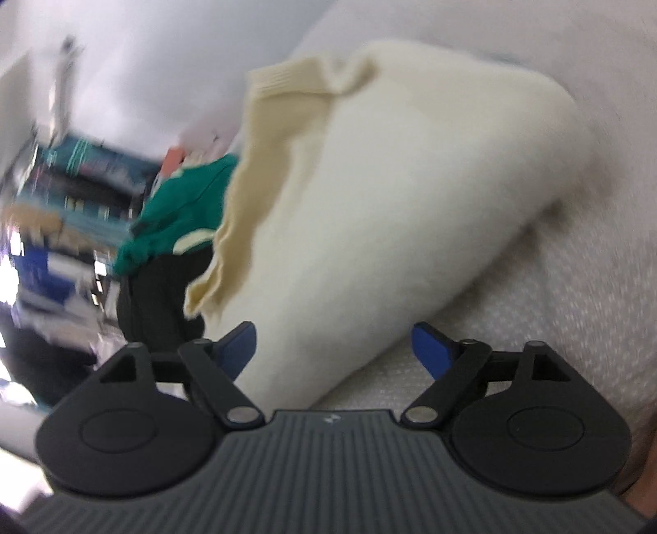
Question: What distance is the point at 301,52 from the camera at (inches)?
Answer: 23.3in

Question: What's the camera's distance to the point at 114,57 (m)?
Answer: 1.158m

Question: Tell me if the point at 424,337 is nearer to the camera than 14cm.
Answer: Yep

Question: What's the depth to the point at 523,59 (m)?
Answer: 0.139m

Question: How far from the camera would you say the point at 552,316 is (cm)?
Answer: 11.2cm

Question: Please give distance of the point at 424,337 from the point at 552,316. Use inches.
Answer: 2.6in

